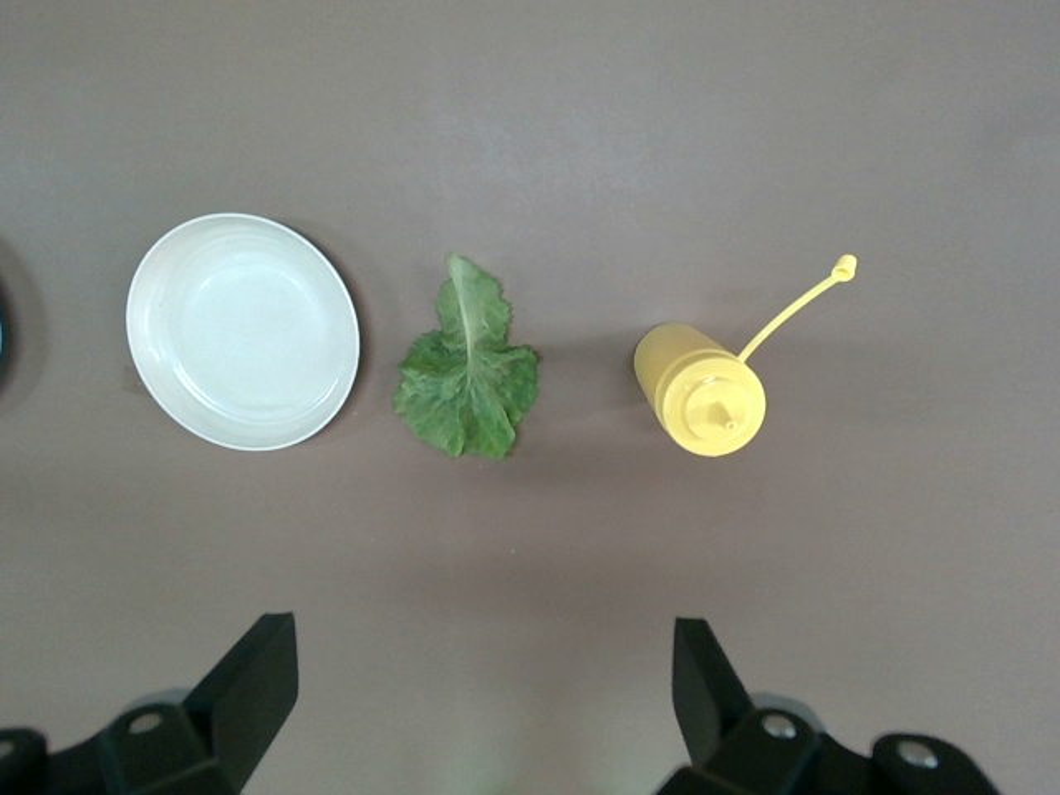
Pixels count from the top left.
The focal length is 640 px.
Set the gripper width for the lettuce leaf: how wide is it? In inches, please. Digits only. 4.4
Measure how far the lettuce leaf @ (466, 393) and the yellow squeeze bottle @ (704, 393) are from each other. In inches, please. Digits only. 9.0
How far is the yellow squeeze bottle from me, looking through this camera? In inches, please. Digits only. 14.8
